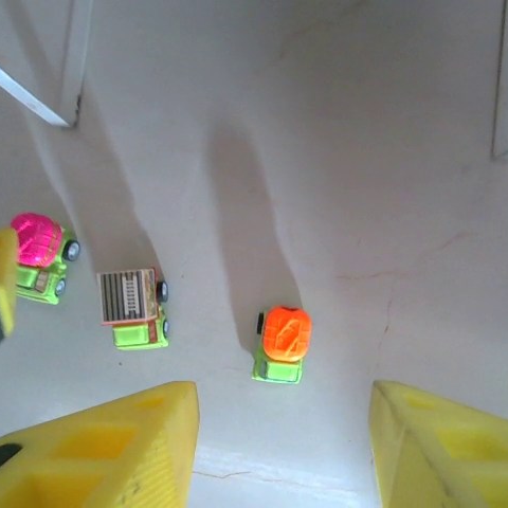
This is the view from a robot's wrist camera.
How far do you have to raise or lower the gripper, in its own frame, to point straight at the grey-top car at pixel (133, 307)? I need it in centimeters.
down: 5.5 centimeters
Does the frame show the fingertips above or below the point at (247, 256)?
below
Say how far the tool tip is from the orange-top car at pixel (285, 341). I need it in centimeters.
13.1 centimeters
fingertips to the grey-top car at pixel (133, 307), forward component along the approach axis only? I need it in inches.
4.7 inches
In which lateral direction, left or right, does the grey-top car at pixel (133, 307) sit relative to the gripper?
left
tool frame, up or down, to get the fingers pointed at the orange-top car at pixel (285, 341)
down
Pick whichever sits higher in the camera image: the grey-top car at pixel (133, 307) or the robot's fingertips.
the grey-top car at pixel (133, 307)
